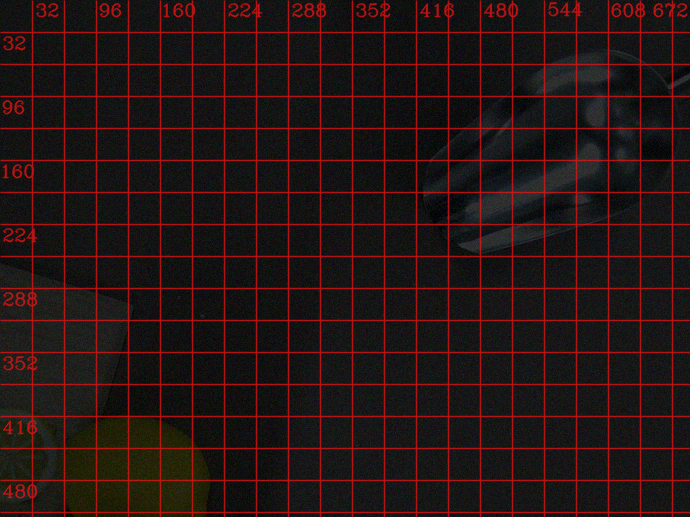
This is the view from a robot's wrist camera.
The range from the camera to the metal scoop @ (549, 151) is 30.5 cm.
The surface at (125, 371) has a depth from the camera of 33.0 cm.
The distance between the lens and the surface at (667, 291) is 32.9 cm.
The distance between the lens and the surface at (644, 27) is 33.0 cm.
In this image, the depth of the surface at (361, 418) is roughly 33.0 cm.
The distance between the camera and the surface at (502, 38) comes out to 33.1 cm.
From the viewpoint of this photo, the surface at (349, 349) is 33.0 cm away.
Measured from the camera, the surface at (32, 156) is 33.2 cm away.
